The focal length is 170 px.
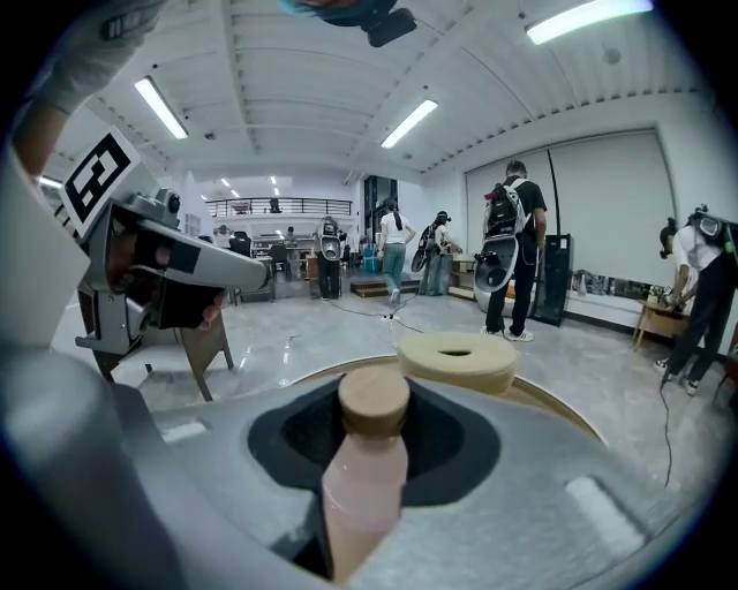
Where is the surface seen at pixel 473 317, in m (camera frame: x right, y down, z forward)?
(1.374, 0.388, 2.155)

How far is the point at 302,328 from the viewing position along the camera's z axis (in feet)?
5.90

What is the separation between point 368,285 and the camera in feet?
12.31

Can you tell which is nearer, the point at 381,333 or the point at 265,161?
the point at 381,333

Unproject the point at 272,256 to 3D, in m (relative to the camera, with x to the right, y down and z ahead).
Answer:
(-2.531, -0.830, 4.002)

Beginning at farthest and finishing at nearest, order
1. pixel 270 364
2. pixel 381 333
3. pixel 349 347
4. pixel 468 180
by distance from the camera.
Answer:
pixel 468 180, pixel 381 333, pixel 349 347, pixel 270 364

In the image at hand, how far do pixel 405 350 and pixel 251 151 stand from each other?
164.30 inches

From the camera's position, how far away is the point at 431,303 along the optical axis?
290.0 cm

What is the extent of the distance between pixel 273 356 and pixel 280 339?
317 mm

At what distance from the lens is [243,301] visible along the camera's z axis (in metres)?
2.88

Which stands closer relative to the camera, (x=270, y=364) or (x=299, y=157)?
(x=270, y=364)

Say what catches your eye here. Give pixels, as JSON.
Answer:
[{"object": "small container", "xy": [366, 462]}]

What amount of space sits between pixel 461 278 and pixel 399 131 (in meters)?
3.00

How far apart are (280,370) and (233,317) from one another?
1.63 m

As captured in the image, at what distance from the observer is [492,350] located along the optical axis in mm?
258

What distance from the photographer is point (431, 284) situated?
3528 mm

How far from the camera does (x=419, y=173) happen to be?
13.966ft

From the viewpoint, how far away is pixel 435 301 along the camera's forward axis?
3042 mm
